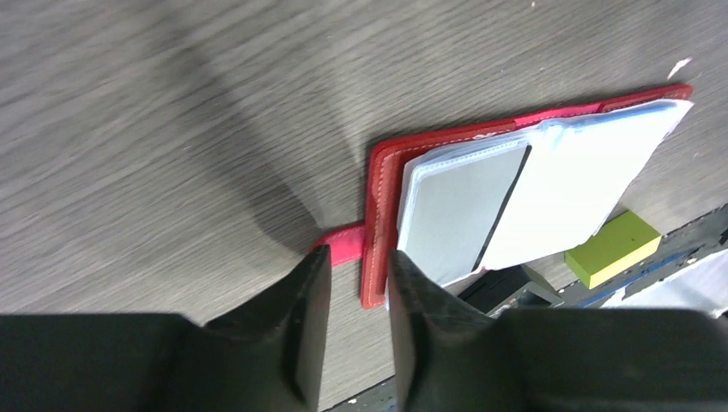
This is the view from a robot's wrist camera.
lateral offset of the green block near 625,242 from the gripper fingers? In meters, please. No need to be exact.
0.17m to the right.

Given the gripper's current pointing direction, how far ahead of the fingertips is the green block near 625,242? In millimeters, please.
52mm.

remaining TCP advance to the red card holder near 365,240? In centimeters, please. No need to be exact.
1cm.

